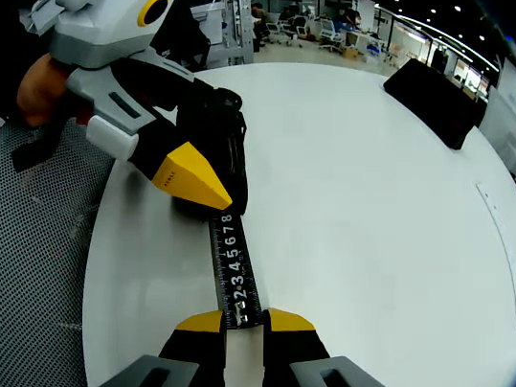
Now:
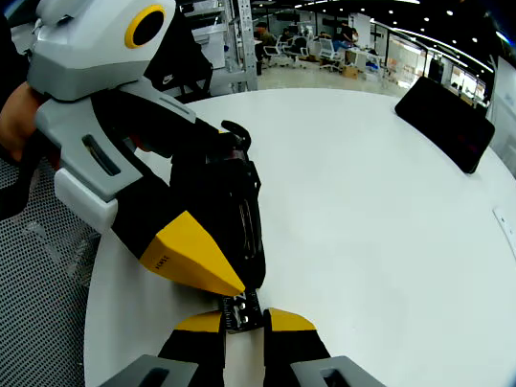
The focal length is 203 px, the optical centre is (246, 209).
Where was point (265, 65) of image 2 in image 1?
[263, 42]
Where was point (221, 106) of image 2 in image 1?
[217, 77]
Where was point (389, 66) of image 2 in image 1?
[391, 51]
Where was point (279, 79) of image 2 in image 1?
[276, 56]
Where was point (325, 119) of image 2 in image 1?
[314, 89]
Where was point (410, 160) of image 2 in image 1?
[392, 129]
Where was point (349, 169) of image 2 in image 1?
[332, 130]
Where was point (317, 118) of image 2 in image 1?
[307, 88]
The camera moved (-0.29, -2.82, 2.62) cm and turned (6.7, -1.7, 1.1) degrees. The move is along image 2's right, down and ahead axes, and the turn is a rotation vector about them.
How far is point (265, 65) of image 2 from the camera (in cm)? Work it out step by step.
Match in image 1: (263, 42)
Lens distortion: too large to triangulate
Depth by eye: about 323.8 cm
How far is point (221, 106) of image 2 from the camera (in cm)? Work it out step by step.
Match in image 1: (217, 77)
Lens distortion: too large to triangulate
Depth by eye: about 38.8 cm
